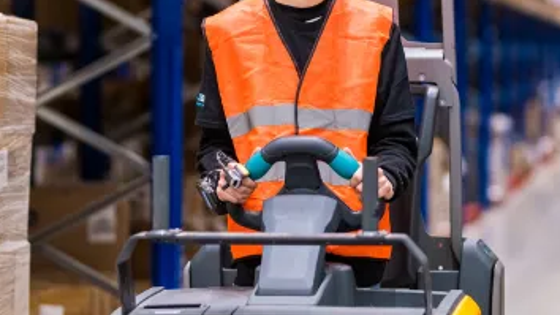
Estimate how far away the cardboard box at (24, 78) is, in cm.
419.1
